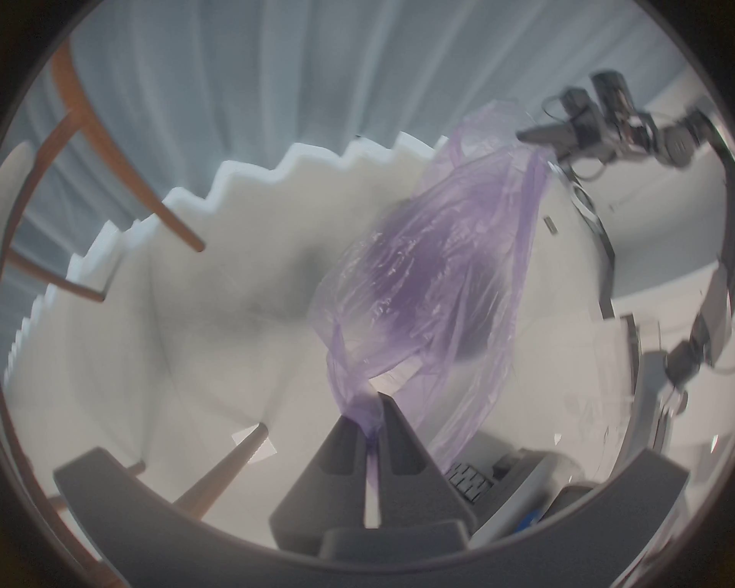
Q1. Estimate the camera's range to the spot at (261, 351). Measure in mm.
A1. Roughly 359 millimetres.

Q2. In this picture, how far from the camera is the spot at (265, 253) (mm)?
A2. Roughly 410 millimetres.

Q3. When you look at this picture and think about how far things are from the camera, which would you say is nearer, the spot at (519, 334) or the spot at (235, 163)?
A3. The spot at (235, 163).

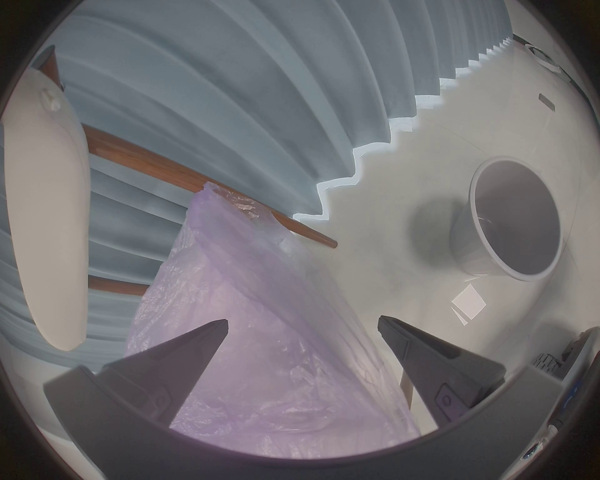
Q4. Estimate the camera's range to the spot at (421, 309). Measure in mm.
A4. Roughly 366 millimetres.

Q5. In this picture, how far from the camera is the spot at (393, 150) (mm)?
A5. Roughly 514 millimetres.

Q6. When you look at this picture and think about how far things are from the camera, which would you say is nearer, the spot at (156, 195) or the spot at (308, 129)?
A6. The spot at (156, 195).

